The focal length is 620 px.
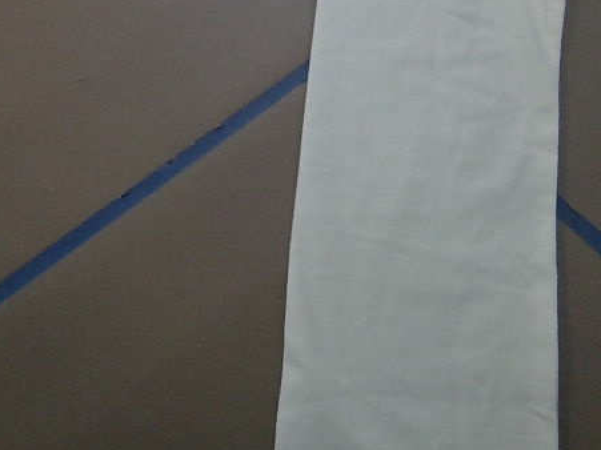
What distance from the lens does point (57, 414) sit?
282 millimetres

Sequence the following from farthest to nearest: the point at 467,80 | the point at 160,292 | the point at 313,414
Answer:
1. the point at 467,80
2. the point at 160,292
3. the point at 313,414

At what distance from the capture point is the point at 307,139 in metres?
0.327

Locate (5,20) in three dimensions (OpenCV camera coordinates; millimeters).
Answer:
(-176, -122, 358)

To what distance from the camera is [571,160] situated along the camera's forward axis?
0.326 metres

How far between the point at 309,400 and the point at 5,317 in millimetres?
152

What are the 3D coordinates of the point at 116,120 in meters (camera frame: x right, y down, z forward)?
(-0.101, -0.058, 0.335)

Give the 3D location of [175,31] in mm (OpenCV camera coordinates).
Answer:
(-73, -113, 355)

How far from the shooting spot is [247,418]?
28.0cm

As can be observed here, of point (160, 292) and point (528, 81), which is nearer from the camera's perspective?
point (160, 292)

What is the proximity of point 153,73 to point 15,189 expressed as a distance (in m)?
0.098

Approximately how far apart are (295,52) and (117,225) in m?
0.139

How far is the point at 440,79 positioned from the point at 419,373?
0.157 meters

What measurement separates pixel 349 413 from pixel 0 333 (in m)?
0.170

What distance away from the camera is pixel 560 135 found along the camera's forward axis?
13.03 inches

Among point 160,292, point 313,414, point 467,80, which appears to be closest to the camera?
point 313,414

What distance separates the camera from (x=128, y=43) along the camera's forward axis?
353 mm

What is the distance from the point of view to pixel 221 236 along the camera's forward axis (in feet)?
1.017

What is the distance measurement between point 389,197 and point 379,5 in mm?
120

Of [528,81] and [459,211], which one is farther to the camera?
[528,81]

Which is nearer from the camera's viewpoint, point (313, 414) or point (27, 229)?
point (313, 414)

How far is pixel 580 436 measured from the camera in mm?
278

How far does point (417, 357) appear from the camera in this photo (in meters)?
0.289
